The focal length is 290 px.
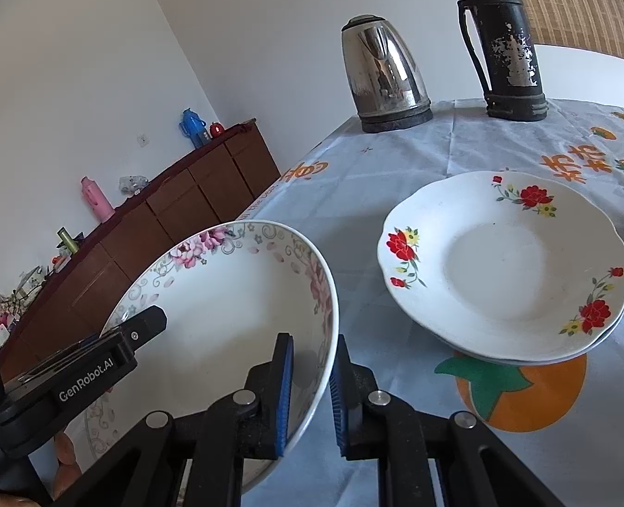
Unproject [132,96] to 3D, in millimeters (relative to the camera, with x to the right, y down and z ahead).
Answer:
(-1461, -1326, 1741)

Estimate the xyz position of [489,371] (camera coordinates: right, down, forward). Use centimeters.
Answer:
(9.9, 6.4, 12.5)

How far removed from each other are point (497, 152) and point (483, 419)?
0.339 metres

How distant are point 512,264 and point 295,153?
2.378 m

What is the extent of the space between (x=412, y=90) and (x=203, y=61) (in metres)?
2.426

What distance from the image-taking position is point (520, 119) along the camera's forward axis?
1.204 feet

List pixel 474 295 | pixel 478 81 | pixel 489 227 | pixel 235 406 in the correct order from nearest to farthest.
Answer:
pixel 235 406
pixel 474 295
pixel 489 227
pixel 478 81

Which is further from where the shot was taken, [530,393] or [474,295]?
[474,295]

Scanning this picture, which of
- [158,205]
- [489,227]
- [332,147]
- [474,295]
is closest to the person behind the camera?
[474,295]

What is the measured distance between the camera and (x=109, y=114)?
5.300ft

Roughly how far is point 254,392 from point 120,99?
8.379 feet

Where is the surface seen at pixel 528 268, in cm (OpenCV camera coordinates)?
(15.2, 0.8, 15.7)

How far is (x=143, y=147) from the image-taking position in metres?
1.914

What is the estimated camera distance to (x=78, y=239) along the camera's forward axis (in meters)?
1.462

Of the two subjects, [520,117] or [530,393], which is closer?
[530,393]

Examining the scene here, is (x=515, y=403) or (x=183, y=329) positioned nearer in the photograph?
(x=515, y=403)

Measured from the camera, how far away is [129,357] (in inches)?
4.30

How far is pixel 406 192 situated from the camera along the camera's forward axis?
0.992 feet

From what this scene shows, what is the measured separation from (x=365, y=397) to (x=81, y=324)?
185.2 centimetres

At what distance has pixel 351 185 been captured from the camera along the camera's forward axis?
367 millimetres

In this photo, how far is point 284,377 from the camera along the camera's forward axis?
0.288 ft

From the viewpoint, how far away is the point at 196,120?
7.059 ft

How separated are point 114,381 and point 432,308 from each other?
0.548ft
